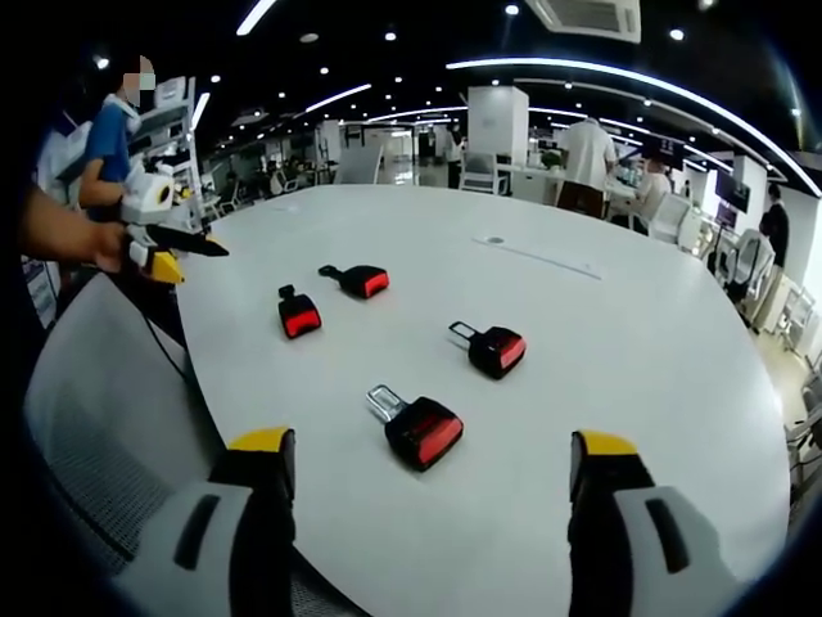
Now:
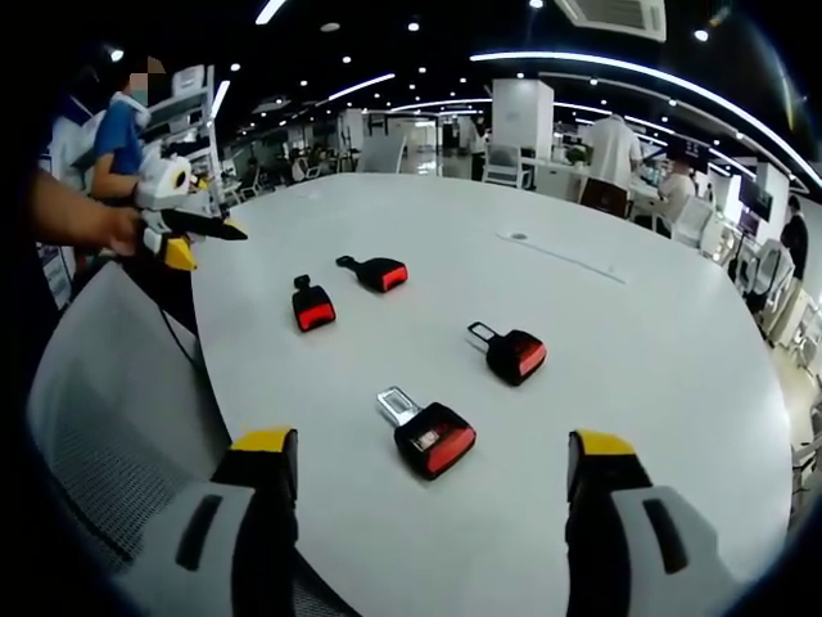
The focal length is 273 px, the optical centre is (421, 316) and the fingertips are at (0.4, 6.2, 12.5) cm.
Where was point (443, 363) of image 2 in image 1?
[426, 361]
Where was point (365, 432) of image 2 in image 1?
[356, 429]
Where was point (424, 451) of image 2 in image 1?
[415, 442]
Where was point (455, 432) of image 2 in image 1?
[442, 423]
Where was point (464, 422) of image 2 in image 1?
[451, 413]
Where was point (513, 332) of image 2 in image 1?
[492, 329]
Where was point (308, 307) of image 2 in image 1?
[295, 315]
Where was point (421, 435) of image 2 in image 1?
[411, 427]
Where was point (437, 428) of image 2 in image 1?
[425, 420]
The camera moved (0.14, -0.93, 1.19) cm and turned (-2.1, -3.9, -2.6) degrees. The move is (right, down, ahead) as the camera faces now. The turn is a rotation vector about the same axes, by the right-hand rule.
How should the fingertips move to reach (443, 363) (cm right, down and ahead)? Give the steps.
Match in image 1: (426, 361)
Lens distortion: small
Corrected for the turn = (426, 361) rotated by (2.1, 3.9, 2.6) degrees = (443, 352)
Disparity in y = 352 - 363 = -11 px
Pixels from centre = 352 - 316 = 36 px
Depth = (focal length × move down - pixels from centre × move ahead) / disparity = (273 × (-0.93) - 36 × 1.19) / (-11) = (-253.89 - 42.84) / (-11) = -296.73 / (-11) = 27.0 cm
Right of the camera = (x - centre x) × depth / focal length = (443 - 421) × 27.0 / 273 = 2.2 cm
Down from the camera = (y - centre y) × depth / focal length = (363 - 316) × 27.0 / 273 = 4.6 cm
From the fingertips = (right, down, depth) - fingertips = (2.2, 4.6, 27.0) - (0.4, 6.2, 12.5) = (1.8, -1.6, 14.5) cm
Between the fingers? no
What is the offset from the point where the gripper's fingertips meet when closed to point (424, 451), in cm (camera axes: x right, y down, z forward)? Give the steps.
Match in image 1: (415, 442)
Lens distortion: too large to triangulate
Depth ≈ 17.4 cm
Right of the camera ≈ 0.2 cm
Down from the camera ≈ 9.4 cm
From the fingertips = (right, down, depth) - fingertips = (0.2, 9.4, 17.4) - (0.4, 6.2, 12.5) = (-0.2, 3.2, 4.9) cm
Between the fingers? no
